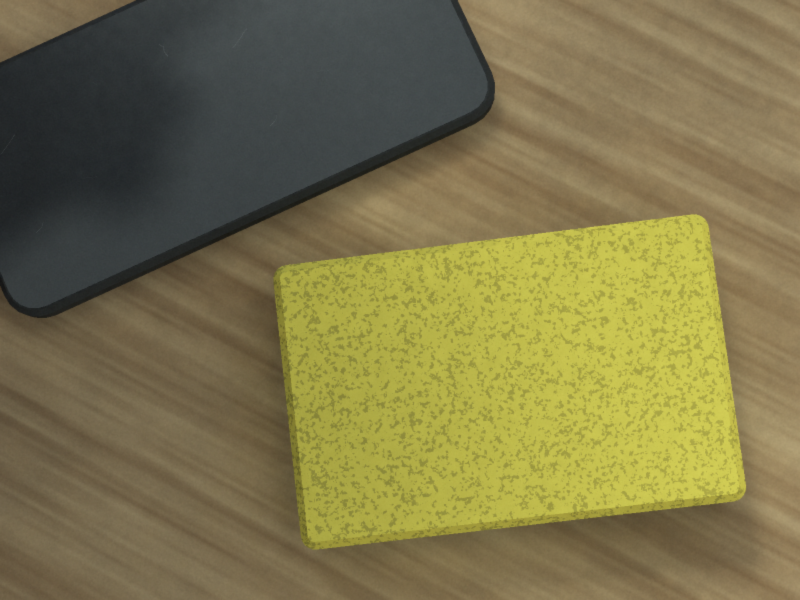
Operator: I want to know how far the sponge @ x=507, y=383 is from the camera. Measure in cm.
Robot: 33.5cm
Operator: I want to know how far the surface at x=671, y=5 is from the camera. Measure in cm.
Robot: 36.9cm
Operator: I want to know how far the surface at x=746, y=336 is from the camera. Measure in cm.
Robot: 35.8cm
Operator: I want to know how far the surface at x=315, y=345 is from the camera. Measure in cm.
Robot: 33.9cm
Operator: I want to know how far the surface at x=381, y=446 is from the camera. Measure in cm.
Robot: 33.5cm
